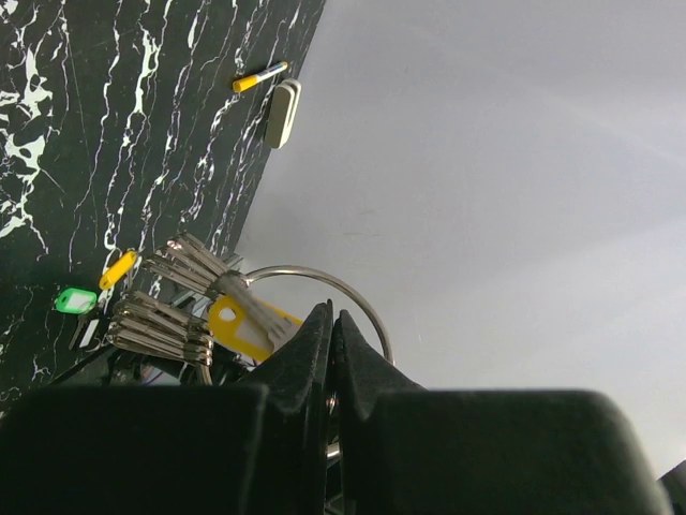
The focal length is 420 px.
[request] For this image, is the spot at [56, 455] less than 2 centimetres away from the camera?
[reply] No.
[request] The spot at [184, 168] to the spot at [56, 455], how far? Answer in centimeters.
[reply] 46.4
[request] Depth order question: does the spot at [184, 168] come after the spot at [356, 96] going away from the camera?
[reply] No.
[request] Does the spot at [642, 108] appear deeper in the image than the spot at [447, 351]?
[reply] No.
